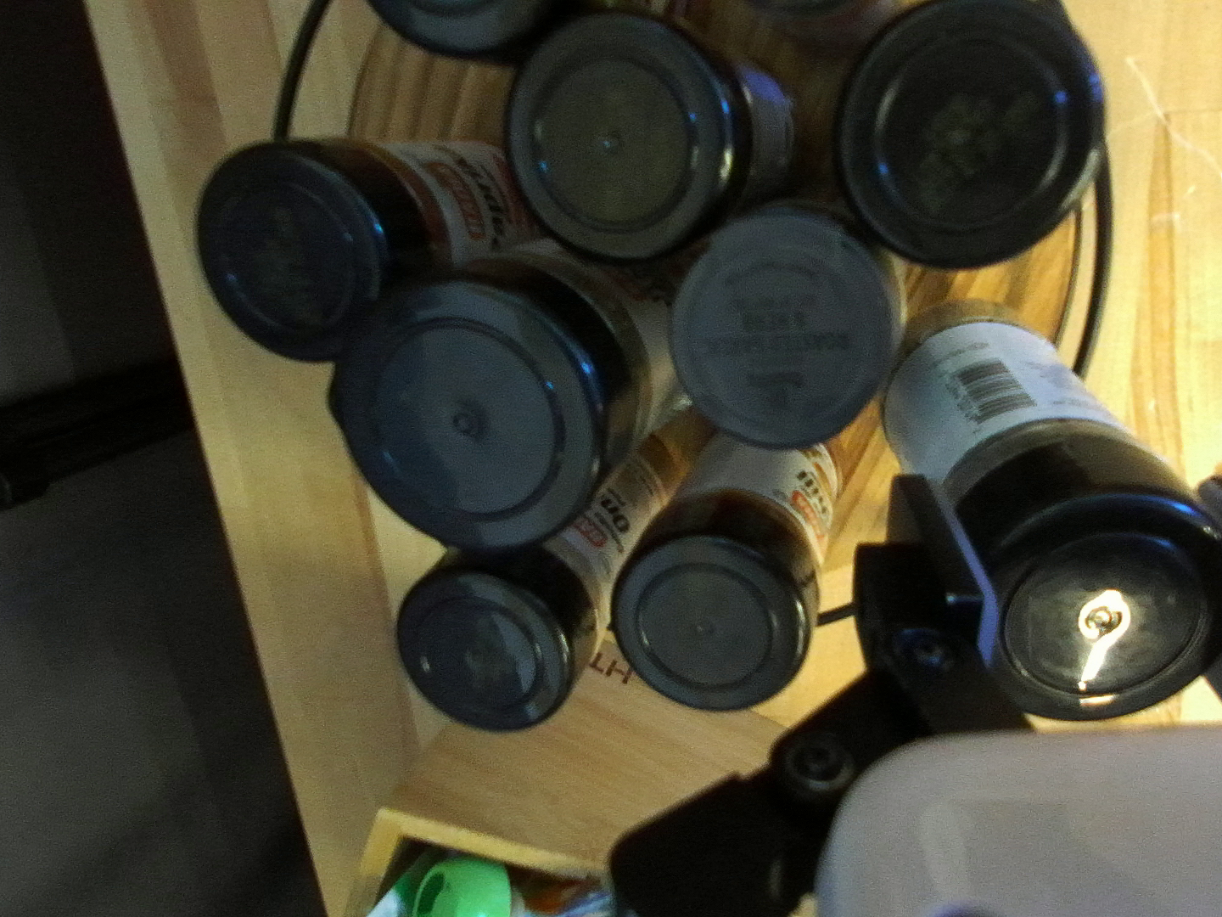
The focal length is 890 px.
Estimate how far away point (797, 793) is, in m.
0.10
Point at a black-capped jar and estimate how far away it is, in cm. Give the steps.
Position in the image: (648, 126)
Edges: (523, 193), (746, 65)
Span in pixels = sqrt((746 - 523)**2 + (193 - 65)**2) = 257 px
Physical span ~ 4.7 cm
Depth = focal length * physical span / span in pixels = 890 * 4.7 / 257 = 16.3 cm
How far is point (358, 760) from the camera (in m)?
0.41
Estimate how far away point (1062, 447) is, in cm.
14.6
